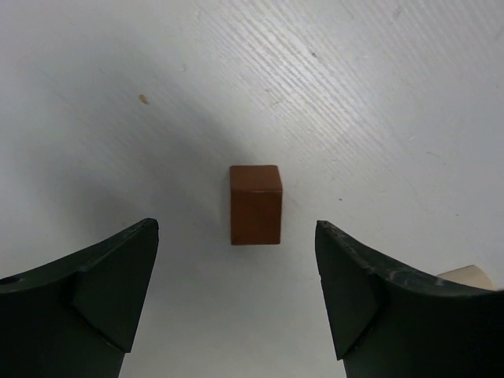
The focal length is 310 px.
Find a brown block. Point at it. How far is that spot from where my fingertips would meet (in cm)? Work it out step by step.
Where the fingertips would meet: pixel (234, 226), depth ≈ 14.9 cm
Brown block: pixel (256, 184), depth ≈ 17.8 cm
Forward = object depth - fingertip depth = 17.8 - 14.9 = 2.9 cm
Right of the fingertips ≈ 1.1 cm
Down from the fingertips ≈ -2.1 cm
Straight-line distance = sqrt(forward^2 + right^2 + down^2) = sqrt(2.9^2 + 1.1^2 + (-2.1)^2) = 3.7 cm
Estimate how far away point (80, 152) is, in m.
0.186
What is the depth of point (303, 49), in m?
0.176
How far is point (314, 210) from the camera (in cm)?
20.6
